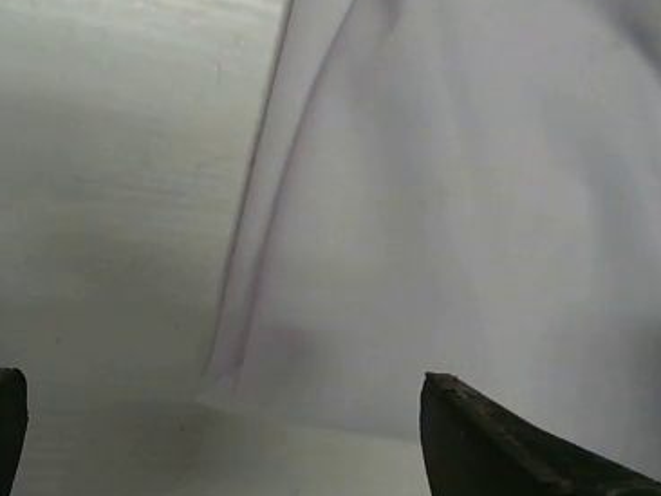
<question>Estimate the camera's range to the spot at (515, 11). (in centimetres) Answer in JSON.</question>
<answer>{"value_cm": 21.2}</answer>
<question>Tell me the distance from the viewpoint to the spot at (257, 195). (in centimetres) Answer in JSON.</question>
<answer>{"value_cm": 20.0}</answer>
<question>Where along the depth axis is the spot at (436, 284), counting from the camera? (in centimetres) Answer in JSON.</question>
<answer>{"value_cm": 22.8}</answer>
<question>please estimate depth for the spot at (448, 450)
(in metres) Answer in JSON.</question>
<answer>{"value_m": 0.130}</answer>
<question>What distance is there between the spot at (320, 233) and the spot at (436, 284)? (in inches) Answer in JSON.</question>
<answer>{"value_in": 1.7}</answer>
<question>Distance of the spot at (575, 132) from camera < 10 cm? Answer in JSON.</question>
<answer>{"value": false}</answer>
